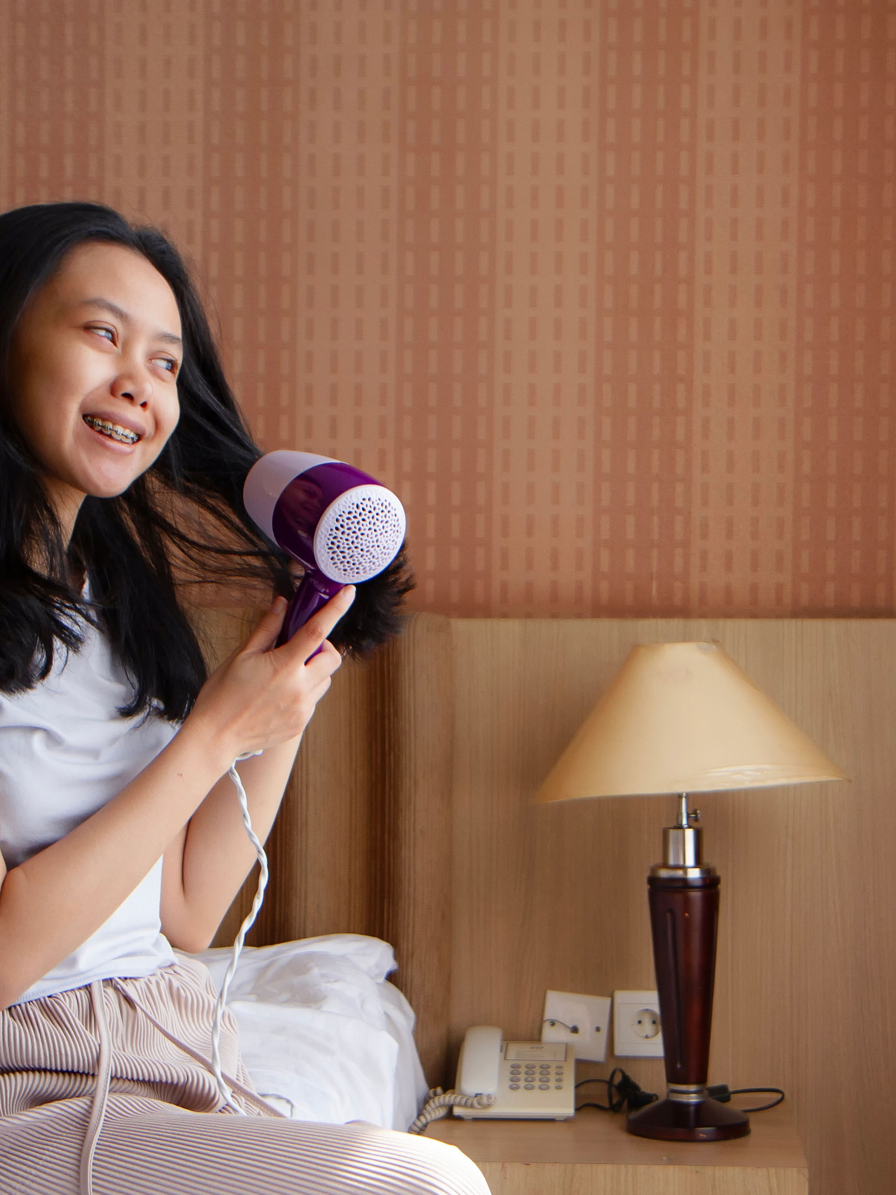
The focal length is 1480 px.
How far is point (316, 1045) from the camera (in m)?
1.856
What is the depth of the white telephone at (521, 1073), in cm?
210.7
